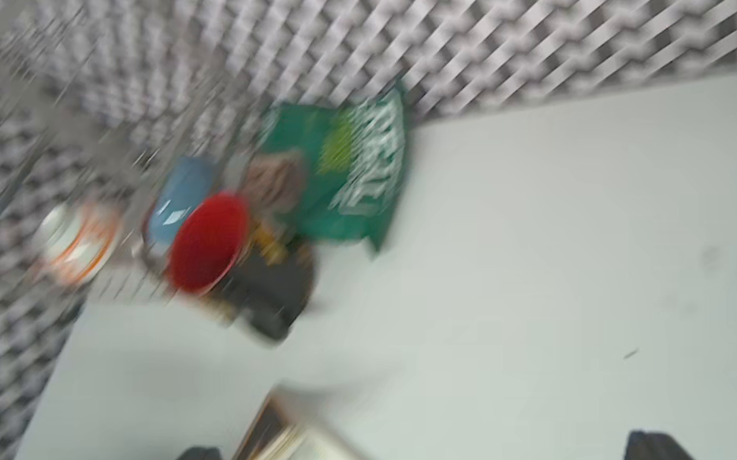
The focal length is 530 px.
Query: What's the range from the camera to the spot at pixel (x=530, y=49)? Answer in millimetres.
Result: ~455 mm
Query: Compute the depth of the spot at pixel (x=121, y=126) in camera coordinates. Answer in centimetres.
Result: ~69.6 cm
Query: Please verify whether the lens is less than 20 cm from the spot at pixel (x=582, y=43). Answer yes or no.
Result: no
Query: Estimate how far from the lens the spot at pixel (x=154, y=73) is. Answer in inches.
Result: ~23.3 in
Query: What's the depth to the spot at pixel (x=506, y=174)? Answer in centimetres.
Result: ~50.6 cm
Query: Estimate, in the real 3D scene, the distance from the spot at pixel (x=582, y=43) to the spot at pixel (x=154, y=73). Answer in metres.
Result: ~0.458 m
